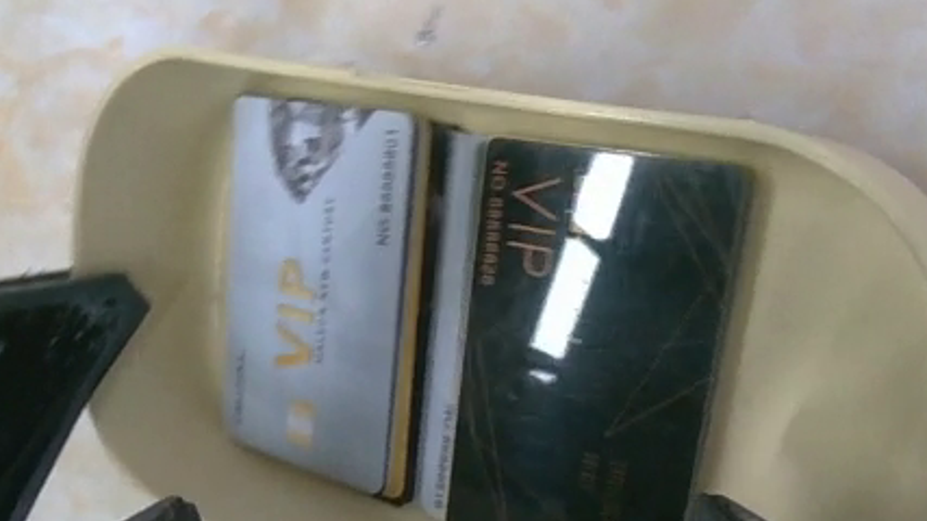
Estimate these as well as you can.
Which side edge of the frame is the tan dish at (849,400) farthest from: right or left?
left

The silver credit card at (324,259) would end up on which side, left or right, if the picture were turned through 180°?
right

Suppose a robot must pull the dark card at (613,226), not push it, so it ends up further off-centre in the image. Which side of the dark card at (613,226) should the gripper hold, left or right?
right

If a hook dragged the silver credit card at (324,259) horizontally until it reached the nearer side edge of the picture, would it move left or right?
left

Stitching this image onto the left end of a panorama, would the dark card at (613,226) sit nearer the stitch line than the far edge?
yes

